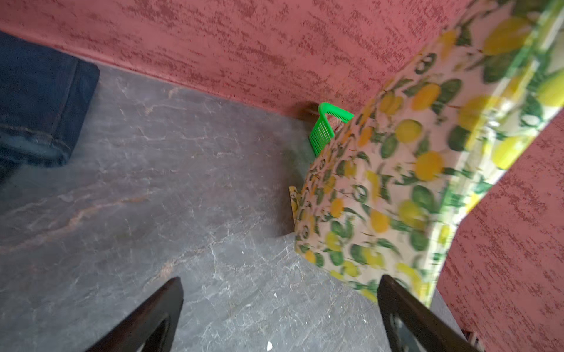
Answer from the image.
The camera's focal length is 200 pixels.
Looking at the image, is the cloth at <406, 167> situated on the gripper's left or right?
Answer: Right
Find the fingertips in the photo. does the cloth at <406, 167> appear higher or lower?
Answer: Higher
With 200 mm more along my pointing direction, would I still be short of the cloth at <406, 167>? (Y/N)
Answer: N
